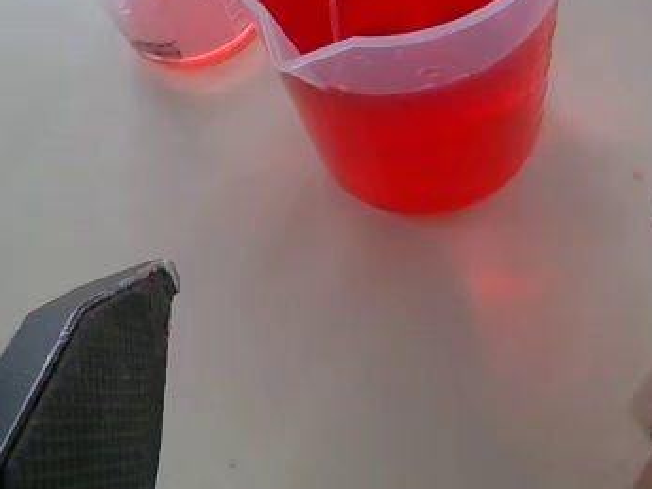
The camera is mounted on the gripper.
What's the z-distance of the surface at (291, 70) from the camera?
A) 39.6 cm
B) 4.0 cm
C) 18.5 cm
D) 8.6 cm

C) 18.5 cm

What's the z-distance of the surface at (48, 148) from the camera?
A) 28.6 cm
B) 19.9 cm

A) 28.6 cm

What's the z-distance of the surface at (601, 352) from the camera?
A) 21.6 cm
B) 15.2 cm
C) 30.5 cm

A) 21.6 cm

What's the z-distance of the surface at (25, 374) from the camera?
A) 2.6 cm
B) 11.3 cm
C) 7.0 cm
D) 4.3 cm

C) 7.0 cm

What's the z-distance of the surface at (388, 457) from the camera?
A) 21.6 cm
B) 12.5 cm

A) 21.6 cm

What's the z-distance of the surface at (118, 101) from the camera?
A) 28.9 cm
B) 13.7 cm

A) 28.9 cm

